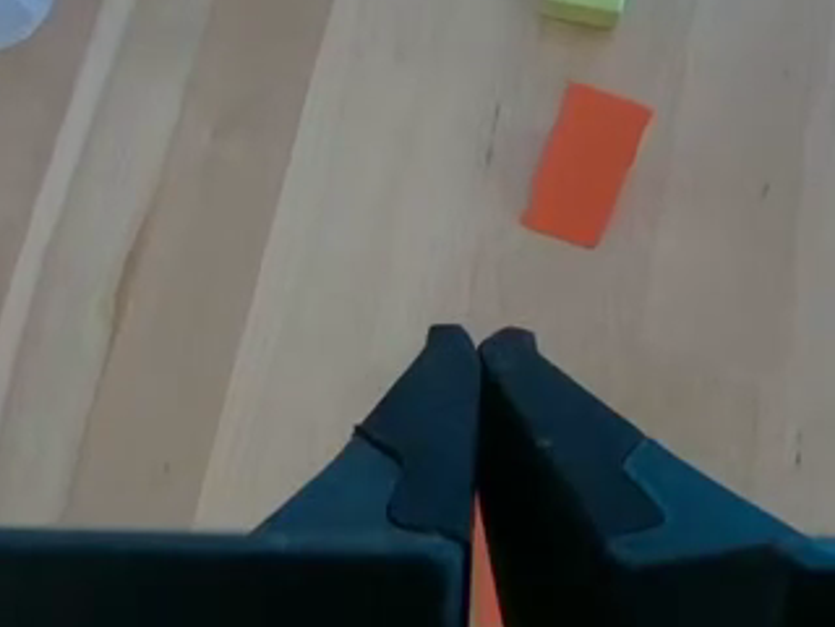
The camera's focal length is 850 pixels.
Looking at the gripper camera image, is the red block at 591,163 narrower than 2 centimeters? no
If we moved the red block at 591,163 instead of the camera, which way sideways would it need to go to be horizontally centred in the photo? left
